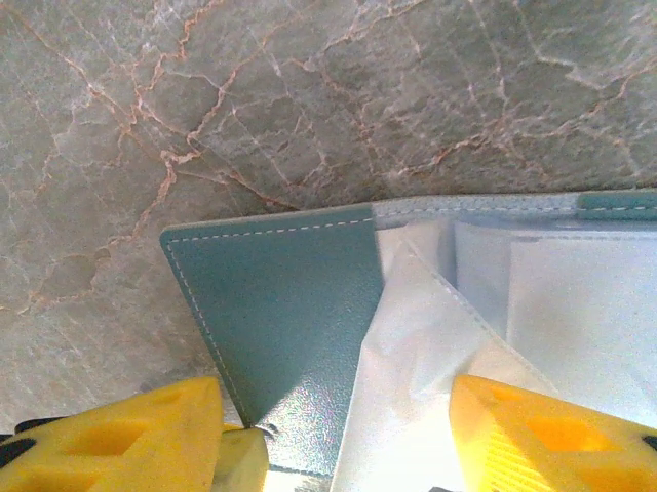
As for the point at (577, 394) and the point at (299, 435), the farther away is the point at (299, 435).
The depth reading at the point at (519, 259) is 8.7 centimeters.
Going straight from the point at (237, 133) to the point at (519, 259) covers 7.4 centimeters.
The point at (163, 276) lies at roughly 14.2 centimeters from the camera.
